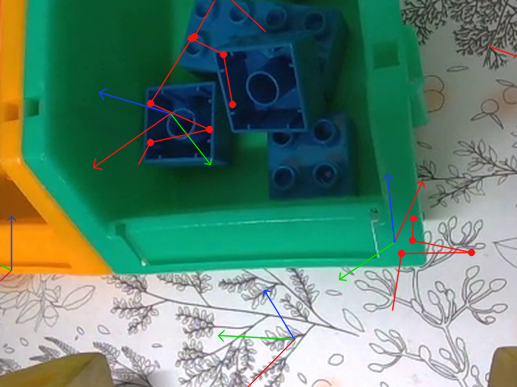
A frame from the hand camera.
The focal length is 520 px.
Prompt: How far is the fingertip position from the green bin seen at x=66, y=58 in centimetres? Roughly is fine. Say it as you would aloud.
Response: thirteen centimetres

